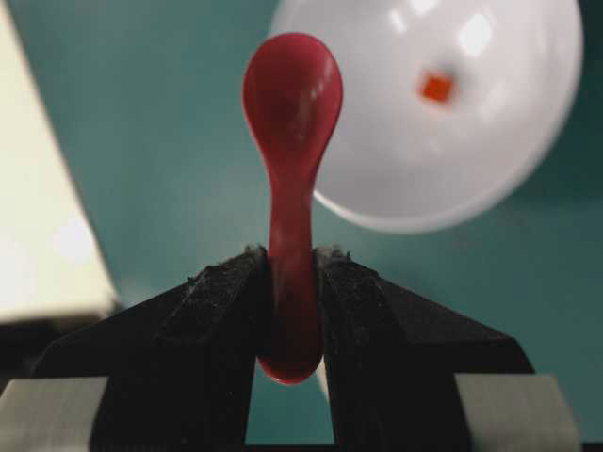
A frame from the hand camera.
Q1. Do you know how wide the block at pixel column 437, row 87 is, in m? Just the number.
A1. 0.015

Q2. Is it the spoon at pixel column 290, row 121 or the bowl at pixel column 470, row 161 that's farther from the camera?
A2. bowl

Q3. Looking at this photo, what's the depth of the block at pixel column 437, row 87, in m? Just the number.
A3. 0.305

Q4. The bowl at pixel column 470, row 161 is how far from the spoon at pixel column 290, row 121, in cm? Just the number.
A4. 14.8

